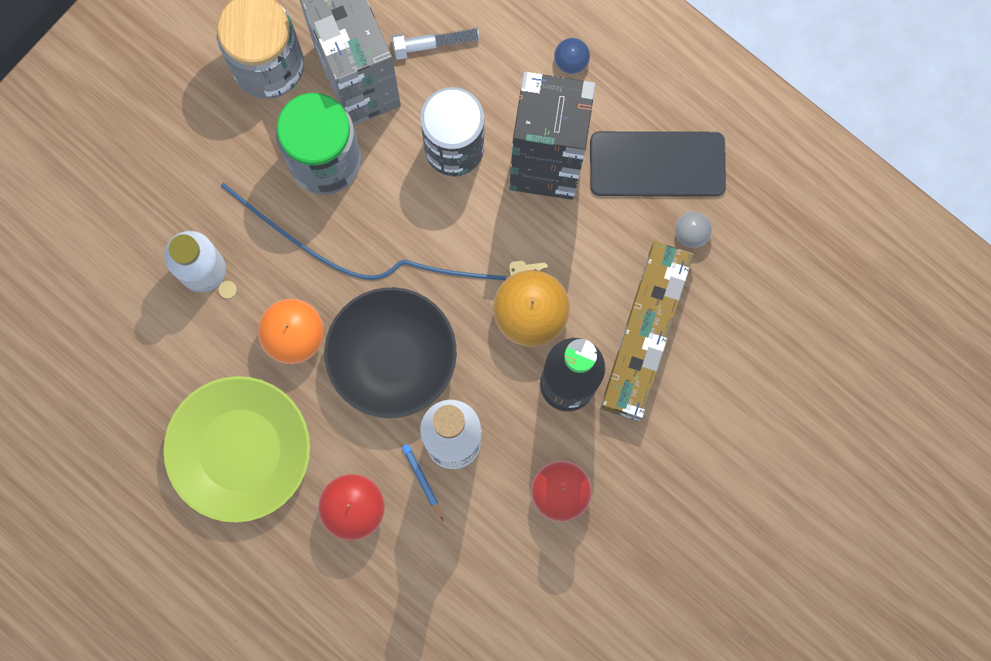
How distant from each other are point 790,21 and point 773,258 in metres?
0.960

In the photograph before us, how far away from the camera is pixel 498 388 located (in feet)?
5.520

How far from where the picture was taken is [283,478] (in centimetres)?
165.3

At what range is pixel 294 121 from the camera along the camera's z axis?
1.592m

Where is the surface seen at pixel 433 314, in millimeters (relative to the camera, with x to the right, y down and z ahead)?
(-66, -17, 1667)

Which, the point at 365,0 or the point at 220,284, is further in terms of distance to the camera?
the point at 220,284

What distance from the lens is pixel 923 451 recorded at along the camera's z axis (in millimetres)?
1676

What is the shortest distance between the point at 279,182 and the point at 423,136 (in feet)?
0.624

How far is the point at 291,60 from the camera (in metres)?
1.659

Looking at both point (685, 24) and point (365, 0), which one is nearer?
point (365, 0)

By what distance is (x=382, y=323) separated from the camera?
1.687 metres

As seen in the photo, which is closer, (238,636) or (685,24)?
(238,636)

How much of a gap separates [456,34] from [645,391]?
1.475 feet

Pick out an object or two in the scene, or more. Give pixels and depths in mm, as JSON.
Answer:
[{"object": "bottle", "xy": [194, 261], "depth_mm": 1602}]

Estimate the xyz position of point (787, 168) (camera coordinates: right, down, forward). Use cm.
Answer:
(32.4, -18.0, 172.3)

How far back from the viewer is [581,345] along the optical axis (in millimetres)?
1457

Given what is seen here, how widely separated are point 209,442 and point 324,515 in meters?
0.159

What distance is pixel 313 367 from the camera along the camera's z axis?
5.526ft
